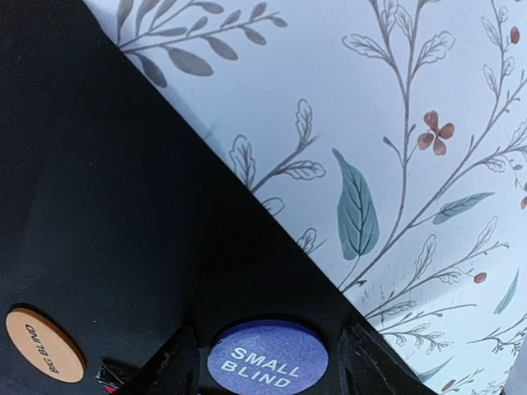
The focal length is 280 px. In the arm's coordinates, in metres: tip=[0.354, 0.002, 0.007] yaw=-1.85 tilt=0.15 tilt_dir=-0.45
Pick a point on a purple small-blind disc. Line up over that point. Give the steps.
Purple small-blind disc: pixel (266, 357)
Where the gripper would land: (268, 339)
Error right in the image: about -0.002 m
Error up in the image: about -0.006 m
Image right, in the arm's axes = (cos(yaw), sin(yaw)) = (cos(-1.85), sin(-1.85)) = (-0.276, -0.961)
Image up, in the arm's axes = (-sin(yaw), cos(yaw)) = (0.961, -0.276)
Move = error right * image right + error up * image up = -0.002 * (-0.276, -0.961) + (-0.006) * (0.961, -0.276) = (-0.005, 0.004) m
New position = tip + move = (0.354, 0.002) + (-0.005, 0.004) = (0.349, 0.006) m
Distance to move = sqrt((-0.005)^2 + 0.004^2) = 0.006 m
Lined up before the move (within 0.02 m)? 0.006 < 0.02, so yes
